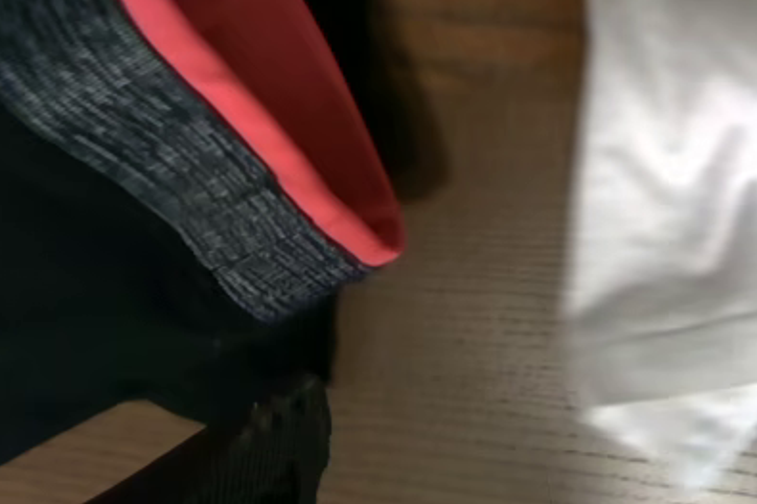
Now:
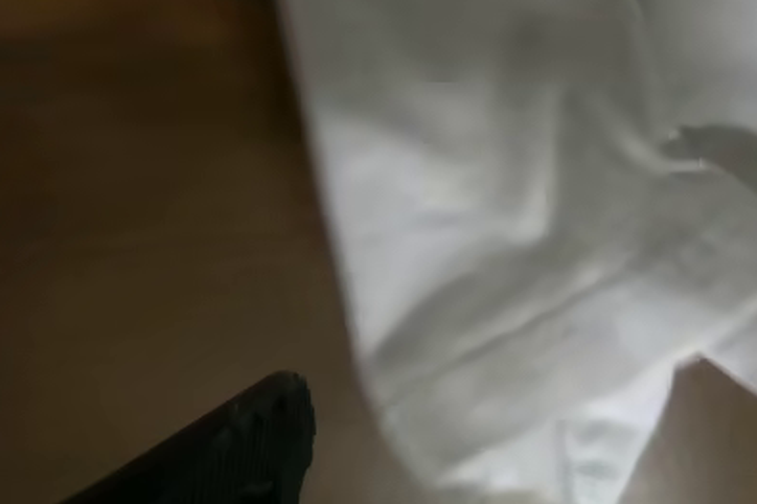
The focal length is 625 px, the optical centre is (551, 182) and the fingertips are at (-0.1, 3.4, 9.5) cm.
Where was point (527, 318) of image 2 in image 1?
[685, 324]
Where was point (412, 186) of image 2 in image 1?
[631, 214]
